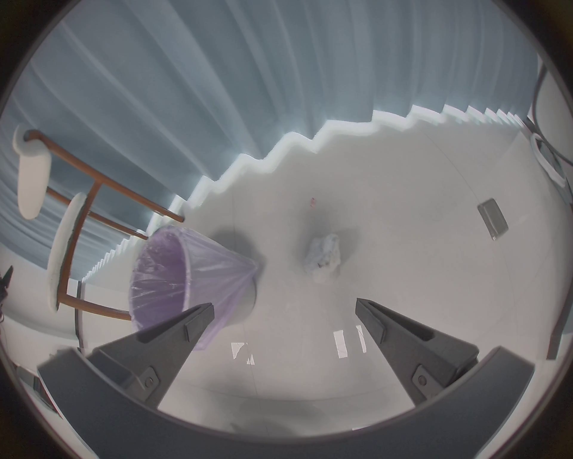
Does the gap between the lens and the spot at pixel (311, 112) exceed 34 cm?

yes

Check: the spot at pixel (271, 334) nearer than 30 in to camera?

yes

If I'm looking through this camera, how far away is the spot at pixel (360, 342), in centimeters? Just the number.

27.6

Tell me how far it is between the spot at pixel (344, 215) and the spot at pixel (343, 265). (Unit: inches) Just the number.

5.4

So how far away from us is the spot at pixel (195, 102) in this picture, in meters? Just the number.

0.354

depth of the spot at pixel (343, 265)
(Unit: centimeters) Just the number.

35.9

